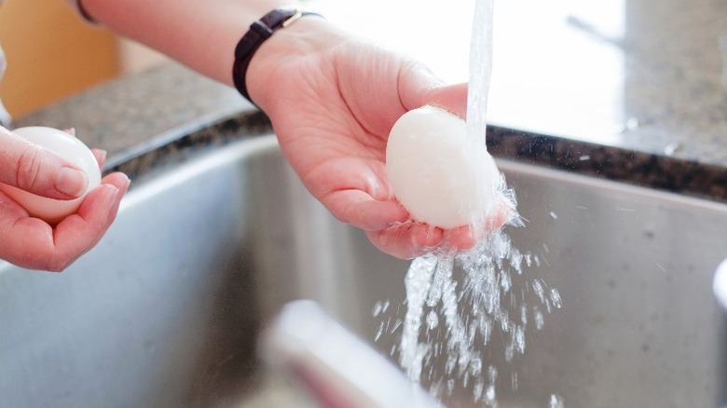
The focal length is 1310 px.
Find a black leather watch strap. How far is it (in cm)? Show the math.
Pixel: (257, 40)
Endpoints: (232, 79), (285, 8)
Apparent size = sqrt((285 - 232)^2 + (79 - 8)^2) = 89 px
True size: about 4.5 cm
Depth = focal length * true size / apparent size = 1310 * 4.5 / 89 = 66.2 cm
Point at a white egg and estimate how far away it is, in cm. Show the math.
Pixel: (440, 169)
Endpoints: (402, 115), (480, 222)
Apparent size = sqrt((480 - 402)^2 + (222 - 115)^2) = 132 px
True size: about 5.5 cm
Depth = focal length * true size / apparent size = 1310 * 5.5 / 132 = 54.6 cm
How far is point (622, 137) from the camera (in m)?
0.653
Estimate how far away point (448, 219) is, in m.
0.546
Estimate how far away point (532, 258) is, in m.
0.651
